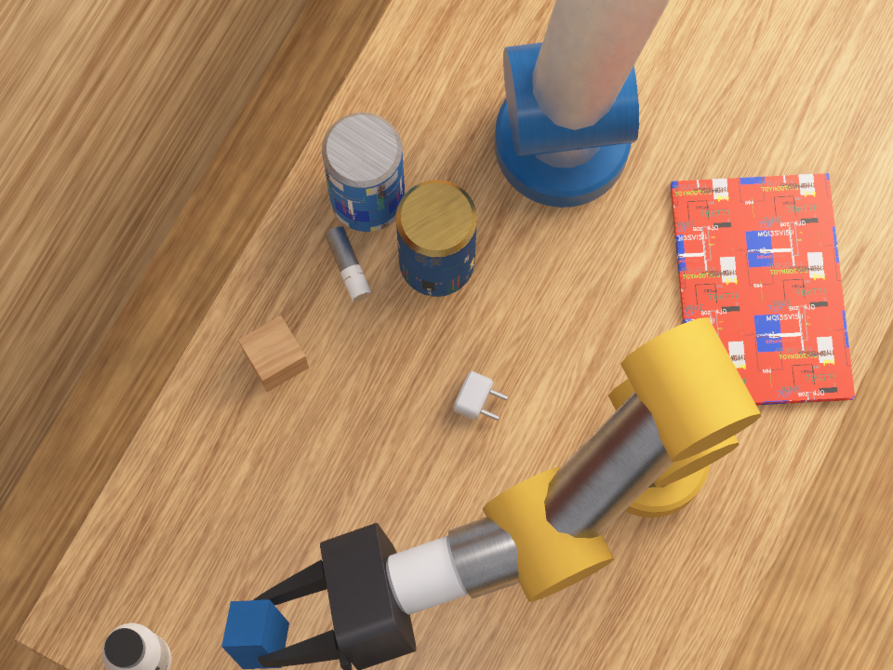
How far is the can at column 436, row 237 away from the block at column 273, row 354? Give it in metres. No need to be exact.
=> 0.2 m
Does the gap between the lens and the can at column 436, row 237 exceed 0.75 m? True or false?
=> true
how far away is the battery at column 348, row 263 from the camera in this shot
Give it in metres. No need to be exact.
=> 1.6 m
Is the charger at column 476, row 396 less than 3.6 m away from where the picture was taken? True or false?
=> true
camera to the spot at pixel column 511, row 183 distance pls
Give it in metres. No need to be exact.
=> 1.6 m
